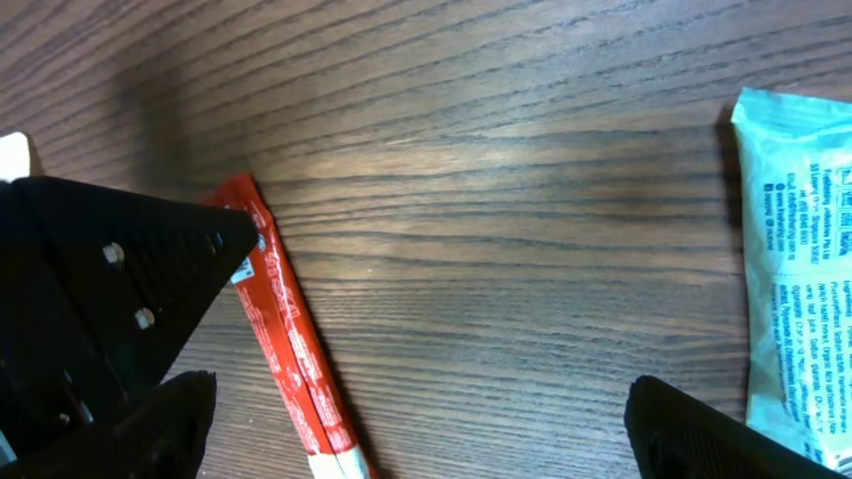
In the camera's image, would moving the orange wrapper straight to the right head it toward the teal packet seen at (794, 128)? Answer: yes
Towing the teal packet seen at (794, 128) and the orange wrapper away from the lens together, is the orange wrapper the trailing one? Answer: no
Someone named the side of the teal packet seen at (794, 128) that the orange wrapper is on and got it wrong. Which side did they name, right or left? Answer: right
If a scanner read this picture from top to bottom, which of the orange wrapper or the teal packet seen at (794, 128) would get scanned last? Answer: the orange wrapper
